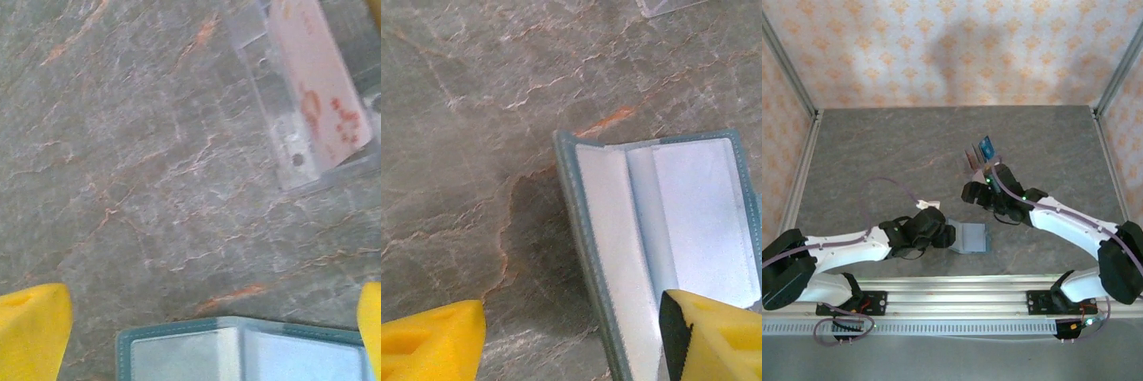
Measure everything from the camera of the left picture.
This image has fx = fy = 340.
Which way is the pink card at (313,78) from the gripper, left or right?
right
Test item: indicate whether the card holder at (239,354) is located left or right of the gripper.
right
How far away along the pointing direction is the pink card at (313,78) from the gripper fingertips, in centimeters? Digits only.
7.4
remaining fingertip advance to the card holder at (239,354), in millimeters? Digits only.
64
